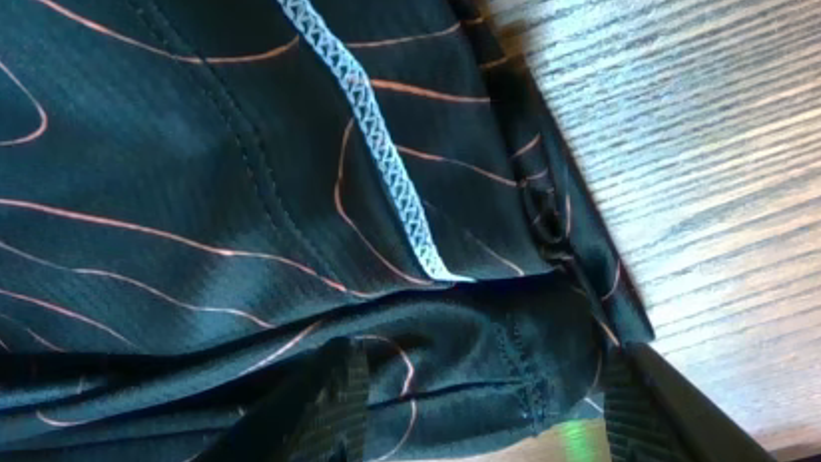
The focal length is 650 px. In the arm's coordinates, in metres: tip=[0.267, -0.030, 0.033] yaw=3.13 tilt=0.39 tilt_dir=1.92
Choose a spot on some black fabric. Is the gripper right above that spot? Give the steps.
Black fabric: at (124, 245)
Spot straight below the gripper: (464, 243)
Gap right in the picture ≈ -0.059 m
Gap up in the picture ≈ -0.001 m
Picture right, in the arm's axes = (cos(yaw), sin(yaw)) = (cos(3.13), sin(3.13)) = (-1.000, 0.012)
Picture up, in the arm's axes = (-sin(yaw), cos(yaw)) = (-0.012, -1.000)
Move = gap right × picture right + gap up × picture up = -0.059 × (-1.000, 0.012) + (-0.001) × (-0.012, -1.000) = (0.059, 0.000) m
Target = tip + move = (0.267, -0.030) + (0.059, 0.000) = (0.326, -0.030) m
Distance to move = √(0.059² + 0.000²) = 0.059 m
Lined up (within 0.02 m)? 0.059 ≥ 0.02, so no
